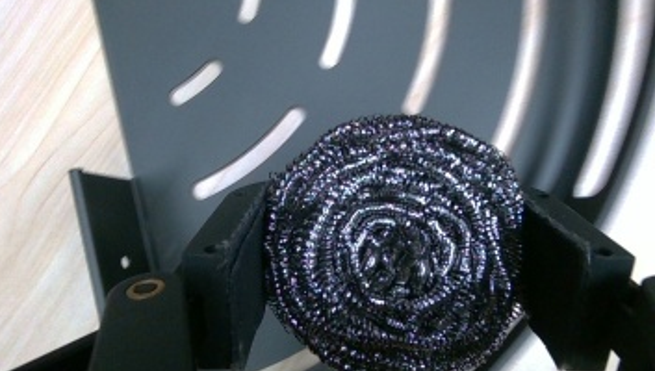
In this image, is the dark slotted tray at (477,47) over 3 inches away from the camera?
yep
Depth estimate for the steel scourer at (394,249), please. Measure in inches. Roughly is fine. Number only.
3
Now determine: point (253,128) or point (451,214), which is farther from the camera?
point (253,128)
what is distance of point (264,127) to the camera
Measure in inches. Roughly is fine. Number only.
7
